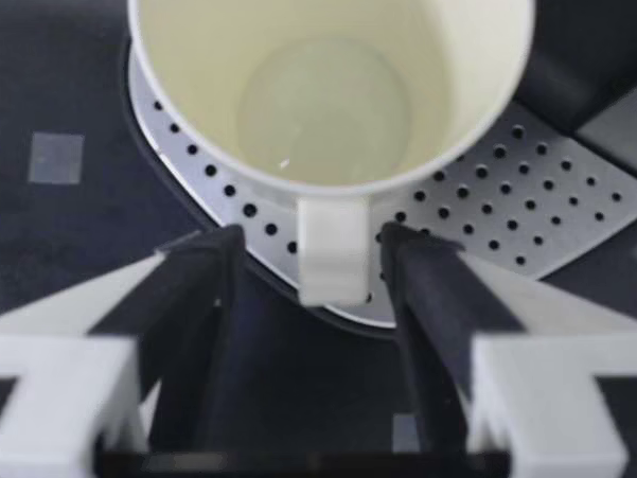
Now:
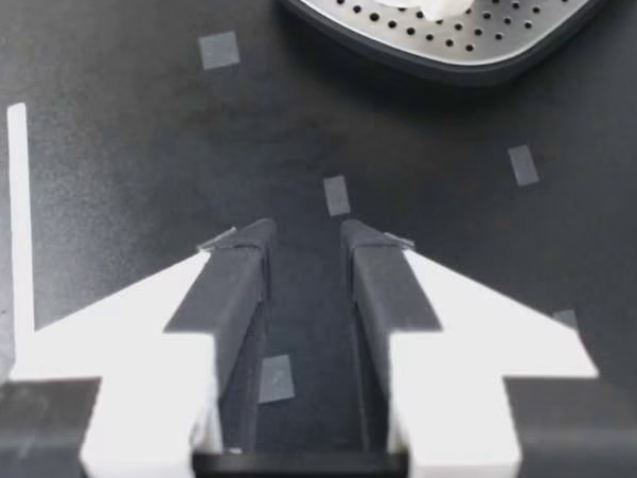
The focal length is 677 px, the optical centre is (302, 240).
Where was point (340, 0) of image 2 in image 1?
[213, 169]
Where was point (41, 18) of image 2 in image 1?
out of view
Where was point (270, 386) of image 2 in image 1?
out of view
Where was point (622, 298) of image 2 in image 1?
out of view
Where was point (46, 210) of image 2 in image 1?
out of view
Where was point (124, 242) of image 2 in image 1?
out of view
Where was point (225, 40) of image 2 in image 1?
[68, 145]
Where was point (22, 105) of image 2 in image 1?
out of view
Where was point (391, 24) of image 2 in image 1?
[273, 226]
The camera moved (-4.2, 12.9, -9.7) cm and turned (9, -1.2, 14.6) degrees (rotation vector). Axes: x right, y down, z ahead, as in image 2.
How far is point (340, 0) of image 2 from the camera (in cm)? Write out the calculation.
Same point in image 1: (213, 169)
Lens distortion: small
Without the rotation = (213, 169) rotated by (-9, 1.2, -14.6) degrees = (226, 297)
Disparity in y = 297 - 0 = 297 px
Pixels from centre = 297 - 240 = 57 px
Depth = (focal length * move down - pixels from centre * move ahead) / disparity = (677 * 12.9 - 57 * (-9.7)) / 297 = (8733.3 - (-552.9)) / 297 = 9286.2 / 297 = 31.3 cm
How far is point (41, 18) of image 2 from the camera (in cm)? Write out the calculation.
Same point in image 1: out of view, so can't triangulate
Depth by eye: about 35.9 cm
